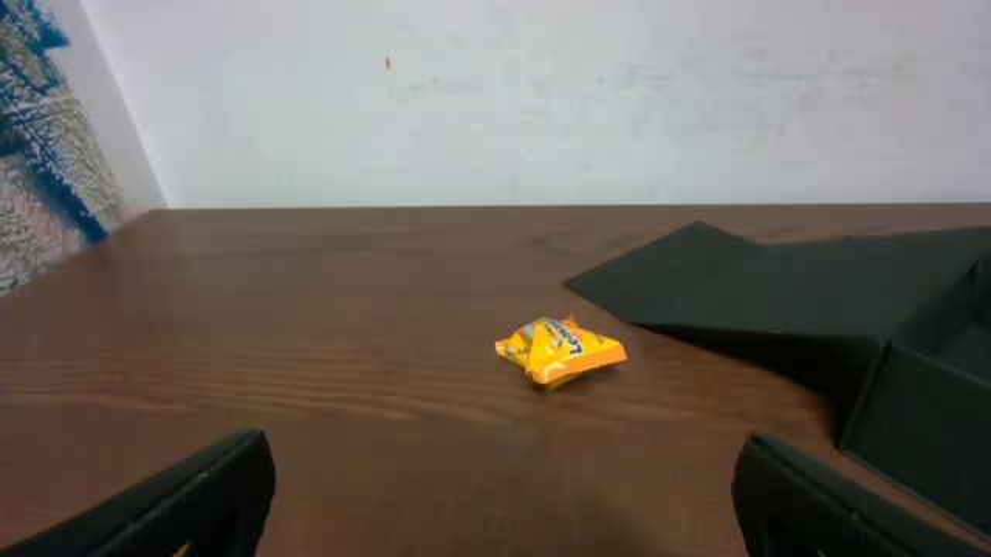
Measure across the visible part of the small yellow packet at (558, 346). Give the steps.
Physical size ≈ 4.4 cm
Edge pixels: (547, 318), (571, 378)
Apparent size = √((571 − 547)² + (378 − 318)²) = 65 px
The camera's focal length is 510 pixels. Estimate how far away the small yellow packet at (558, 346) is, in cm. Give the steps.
Distance = focal length × physical size / apparent size = 510 × 4.4 / 65 = 34.5 cm
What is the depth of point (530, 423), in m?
0.320
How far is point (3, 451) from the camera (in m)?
0.324
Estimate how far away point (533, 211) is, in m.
0.602
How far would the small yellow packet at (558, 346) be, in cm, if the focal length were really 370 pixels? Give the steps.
Distance = focal length × physical size / apparent size = 370 × 4.4 / 65 = 25.0 cm
